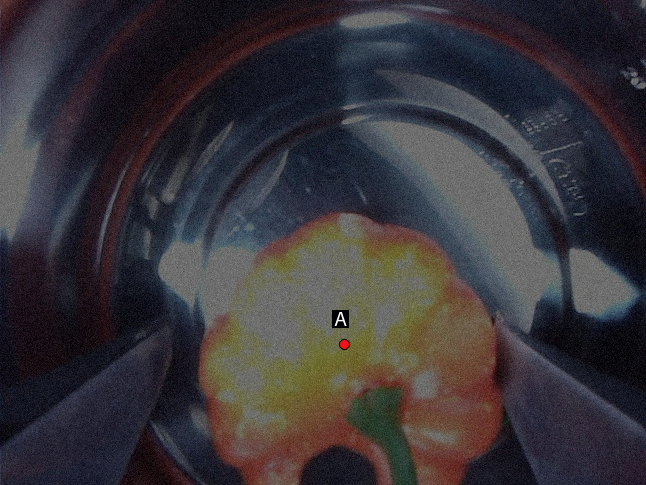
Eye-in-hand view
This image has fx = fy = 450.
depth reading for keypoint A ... 9.8 centimetres.
